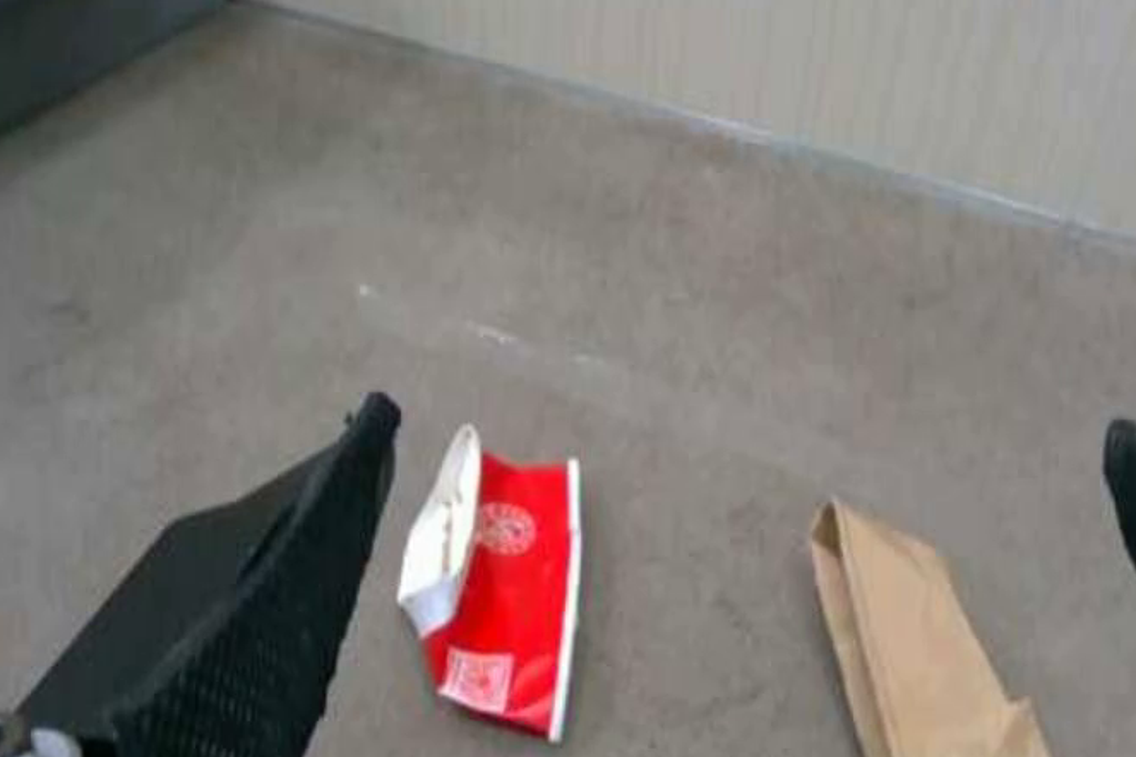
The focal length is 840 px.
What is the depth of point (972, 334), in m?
0.788
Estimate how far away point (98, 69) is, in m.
0.865
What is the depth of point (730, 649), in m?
0.510
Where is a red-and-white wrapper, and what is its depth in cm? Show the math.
Pixel: (492, 557)
Edge pixels: (475, 711), (502, 461)
Span in the image = √((502 − 475)² + (711 − 461)²) = 251 px
Physical span ≈ 14.8 cm
Distance = focal length × physical span ÷ span in the image = 840 × 14.8 ÷ 251 = 49.5 cm
